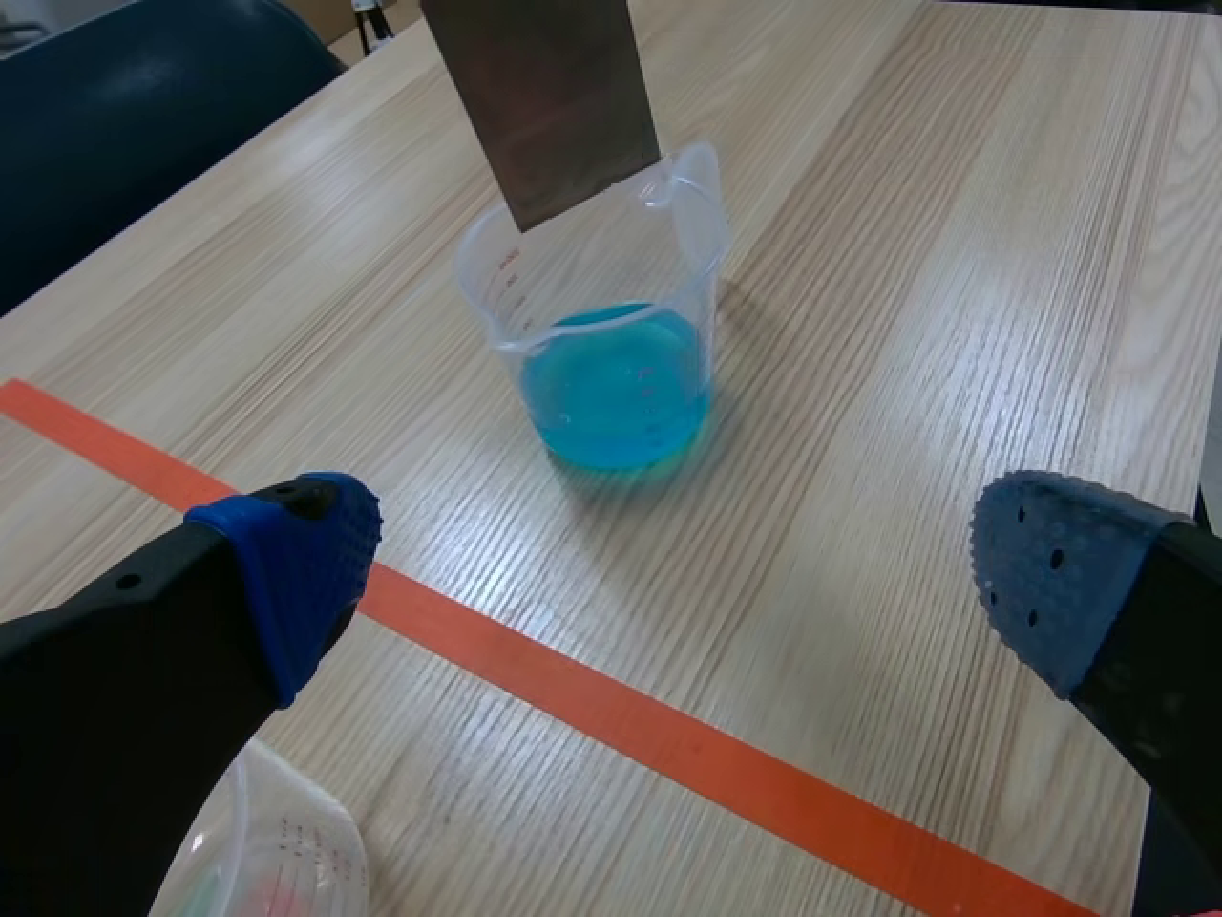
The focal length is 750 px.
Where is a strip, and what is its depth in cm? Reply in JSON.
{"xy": [892, 854], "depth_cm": 20.3}
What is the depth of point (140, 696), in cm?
7.1
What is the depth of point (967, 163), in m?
0.388
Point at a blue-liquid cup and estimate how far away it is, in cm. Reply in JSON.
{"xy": [596, 300], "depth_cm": 32.3}
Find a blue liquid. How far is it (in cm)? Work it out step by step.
Location: (617, 396)
Edges: (531, 418), (702, 377)
Size in the image = √((702 − 531)² + (418 − 377)²) = 176 px
True size ≈ 6.5 cm
Distance = focal length × true size / size in the image = 750 × 6.5 / 176 = 27.7 cm
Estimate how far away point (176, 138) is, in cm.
56.5
